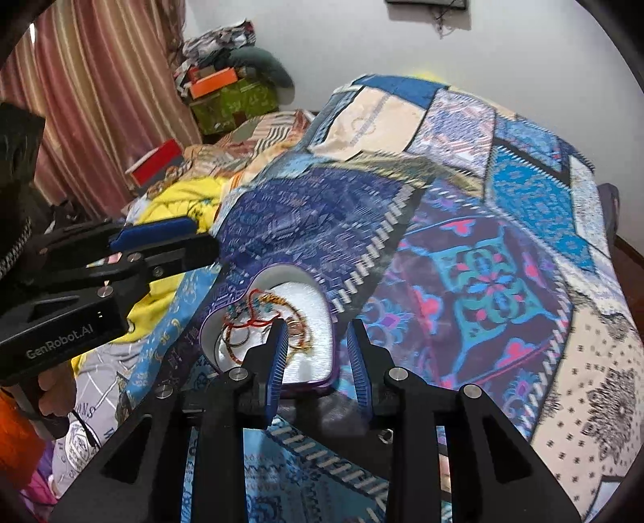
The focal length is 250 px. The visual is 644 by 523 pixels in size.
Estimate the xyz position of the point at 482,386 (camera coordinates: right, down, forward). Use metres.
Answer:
(0.131, 0.093, 0.144)

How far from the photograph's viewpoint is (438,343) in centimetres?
16.8

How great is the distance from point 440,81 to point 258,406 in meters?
1.45

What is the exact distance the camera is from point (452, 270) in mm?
188

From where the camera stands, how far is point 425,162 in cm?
33.7

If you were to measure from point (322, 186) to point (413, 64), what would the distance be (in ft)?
4.09

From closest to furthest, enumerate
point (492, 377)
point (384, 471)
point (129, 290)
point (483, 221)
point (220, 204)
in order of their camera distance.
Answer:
point (129, 290) < point (384, 471) < point (492, 377) < point (483, 221) < point (220, 204)

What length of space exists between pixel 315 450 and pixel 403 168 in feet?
1.03

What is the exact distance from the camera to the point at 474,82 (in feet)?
2.56

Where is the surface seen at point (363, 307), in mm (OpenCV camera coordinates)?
(41, 34, 198)

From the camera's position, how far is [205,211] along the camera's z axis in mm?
444

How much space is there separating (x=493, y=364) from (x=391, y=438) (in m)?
0.10

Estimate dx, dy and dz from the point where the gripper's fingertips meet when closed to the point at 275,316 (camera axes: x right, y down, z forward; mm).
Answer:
(-29, 1, 50)

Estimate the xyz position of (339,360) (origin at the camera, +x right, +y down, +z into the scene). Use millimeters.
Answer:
(18, 68, 170)

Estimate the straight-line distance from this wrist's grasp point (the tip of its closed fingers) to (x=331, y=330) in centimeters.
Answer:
3.2

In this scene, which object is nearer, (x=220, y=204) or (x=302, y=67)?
(x=220, y=204)

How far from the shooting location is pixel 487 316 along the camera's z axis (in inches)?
6.39

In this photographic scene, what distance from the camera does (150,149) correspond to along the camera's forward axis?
4.371ft

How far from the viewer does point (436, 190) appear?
0.24 m

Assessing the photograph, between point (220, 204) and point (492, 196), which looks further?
point (220, 204)

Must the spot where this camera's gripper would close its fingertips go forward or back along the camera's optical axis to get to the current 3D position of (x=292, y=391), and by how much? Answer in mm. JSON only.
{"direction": "forward", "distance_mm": 23}

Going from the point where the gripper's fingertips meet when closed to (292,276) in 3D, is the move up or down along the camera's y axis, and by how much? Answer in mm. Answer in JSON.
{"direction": "up", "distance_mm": 29}

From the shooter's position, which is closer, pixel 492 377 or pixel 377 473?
pixel 377 473

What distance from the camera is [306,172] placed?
0.30 meters

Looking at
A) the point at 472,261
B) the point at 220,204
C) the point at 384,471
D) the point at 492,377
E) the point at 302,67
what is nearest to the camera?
the point at 384,471

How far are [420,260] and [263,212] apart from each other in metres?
0.17

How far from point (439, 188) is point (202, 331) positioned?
10.92 inches
